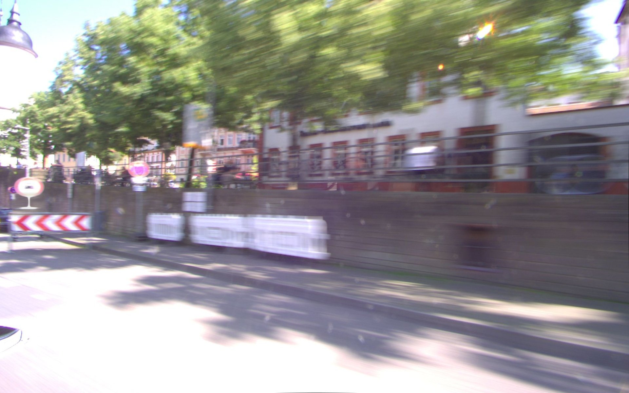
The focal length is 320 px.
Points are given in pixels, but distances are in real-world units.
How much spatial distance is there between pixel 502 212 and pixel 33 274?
31.3 feet

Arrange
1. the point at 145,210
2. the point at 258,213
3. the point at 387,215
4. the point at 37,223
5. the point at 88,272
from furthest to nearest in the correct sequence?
the point at 145,210 → the point at 37,223 → the point at 258,213 → the point at 88,272 → the point at 387,215

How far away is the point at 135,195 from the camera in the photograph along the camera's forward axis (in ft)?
45.5

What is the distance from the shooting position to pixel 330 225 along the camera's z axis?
748 centimetres

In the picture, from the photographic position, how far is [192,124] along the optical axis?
9754 mm

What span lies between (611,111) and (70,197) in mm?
28606

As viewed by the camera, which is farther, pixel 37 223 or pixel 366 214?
pixel 37 223

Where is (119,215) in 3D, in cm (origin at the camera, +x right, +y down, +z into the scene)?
(-903, 56, 1485)

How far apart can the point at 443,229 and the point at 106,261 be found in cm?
856

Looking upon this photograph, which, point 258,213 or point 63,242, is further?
point 63,242

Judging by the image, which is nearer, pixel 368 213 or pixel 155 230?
pixel 368 213

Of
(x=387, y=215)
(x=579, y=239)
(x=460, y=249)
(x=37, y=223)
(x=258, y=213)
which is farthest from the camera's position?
(x=37, y=223)

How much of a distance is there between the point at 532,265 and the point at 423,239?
1757mm

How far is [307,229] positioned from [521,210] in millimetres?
4076

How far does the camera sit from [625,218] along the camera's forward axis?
4.42m

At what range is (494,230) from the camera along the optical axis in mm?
5453

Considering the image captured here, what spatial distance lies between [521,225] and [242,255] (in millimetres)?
6492

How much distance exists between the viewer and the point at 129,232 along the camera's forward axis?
14.1 meters

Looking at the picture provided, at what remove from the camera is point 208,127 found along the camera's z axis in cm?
1018

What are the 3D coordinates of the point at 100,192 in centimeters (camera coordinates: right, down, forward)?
(-1086, -49, 1625)

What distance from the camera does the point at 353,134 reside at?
21858 mm

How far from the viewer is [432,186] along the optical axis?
7413mm

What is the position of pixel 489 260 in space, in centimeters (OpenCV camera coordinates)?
(306, 97, 563)
